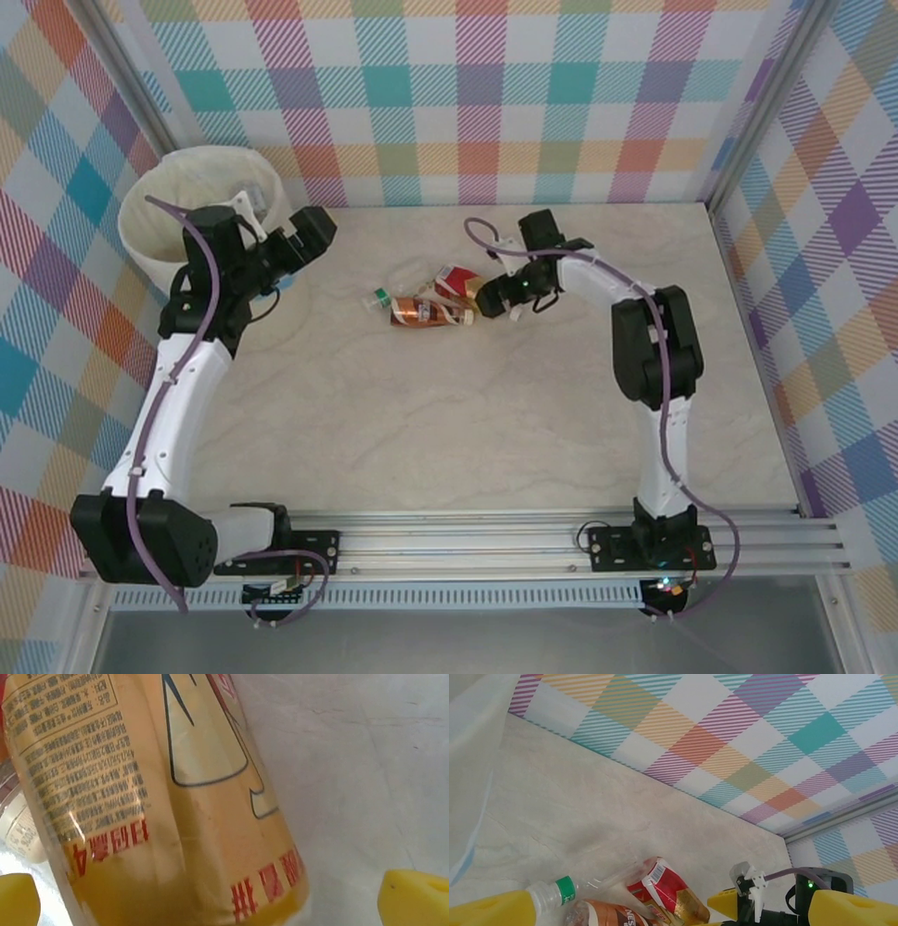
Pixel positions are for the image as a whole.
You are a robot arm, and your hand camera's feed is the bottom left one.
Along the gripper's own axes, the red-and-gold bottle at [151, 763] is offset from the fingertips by 12 mm left, 37 mm up and 0 mm back.
